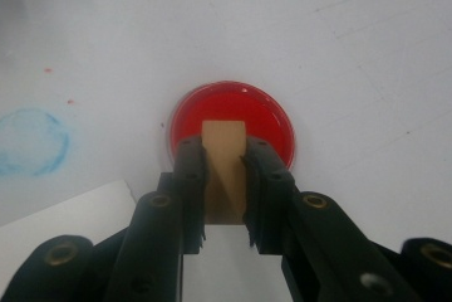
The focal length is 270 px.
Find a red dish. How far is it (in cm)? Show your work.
Position in the image: (225, 102)
Edges: (173, 115), (291, 127)
Size in pixels = √((291 − 173)² + (127 − 115)²) = 119 px
Real size ≈ 7.3 cm
Depth = focal length × real size ÷ size in pixels = 270 × 7.3 ÷ 119 = 16.6 cm
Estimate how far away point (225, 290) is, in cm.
14.9
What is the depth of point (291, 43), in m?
0.21
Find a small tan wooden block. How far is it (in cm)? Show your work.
Position in the image: (224, 166)
Edges: (224, 121), (224, 224)
Size in pixels = 224 − 121 = 103 px
Real size ≈ 3.6 cm
Depth = focal length × real size ÷ size in pixels = 270 × 3.6 ÷ 103 = 9.4 cm
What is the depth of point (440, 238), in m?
0.17
